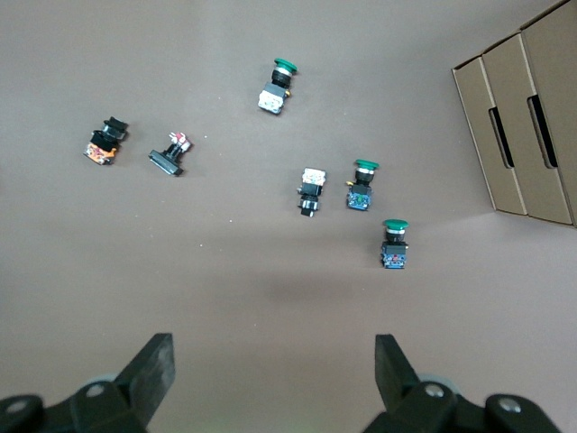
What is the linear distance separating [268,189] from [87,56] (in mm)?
362

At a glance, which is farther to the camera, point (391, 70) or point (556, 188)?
point (391, 70)

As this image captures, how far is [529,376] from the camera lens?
2.022 ft

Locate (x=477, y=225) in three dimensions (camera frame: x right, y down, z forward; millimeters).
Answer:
(312, 12, 580)

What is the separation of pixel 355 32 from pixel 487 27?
20.3 cm

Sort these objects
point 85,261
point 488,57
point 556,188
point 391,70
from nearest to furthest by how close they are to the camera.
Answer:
point 556,188
point 488,57
point 391,70
point 85,261

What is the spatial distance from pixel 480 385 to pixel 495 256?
239 millimetres

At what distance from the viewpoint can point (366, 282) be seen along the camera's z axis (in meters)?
0.600

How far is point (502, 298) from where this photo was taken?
59.7 cm

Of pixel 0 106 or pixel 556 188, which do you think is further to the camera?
pixel 0 106

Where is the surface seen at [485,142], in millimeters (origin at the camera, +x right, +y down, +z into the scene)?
(297, -114, 528)

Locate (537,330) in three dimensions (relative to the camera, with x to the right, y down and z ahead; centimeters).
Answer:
(43.1, 19.7, 60.3)

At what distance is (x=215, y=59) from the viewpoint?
554 millimetres

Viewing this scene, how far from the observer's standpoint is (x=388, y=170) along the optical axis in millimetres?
571

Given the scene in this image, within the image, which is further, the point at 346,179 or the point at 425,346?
the point at 425,346

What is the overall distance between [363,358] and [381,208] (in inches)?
10.63

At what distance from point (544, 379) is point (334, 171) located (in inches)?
20.77

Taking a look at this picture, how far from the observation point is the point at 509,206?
1.729 feet

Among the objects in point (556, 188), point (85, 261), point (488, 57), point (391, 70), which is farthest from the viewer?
point (85, 261)

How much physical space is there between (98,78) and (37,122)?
0.426 feet

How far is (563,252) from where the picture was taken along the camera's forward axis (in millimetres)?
583

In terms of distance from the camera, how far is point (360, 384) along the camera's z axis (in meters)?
0.628

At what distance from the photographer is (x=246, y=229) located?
59.3 centimetres
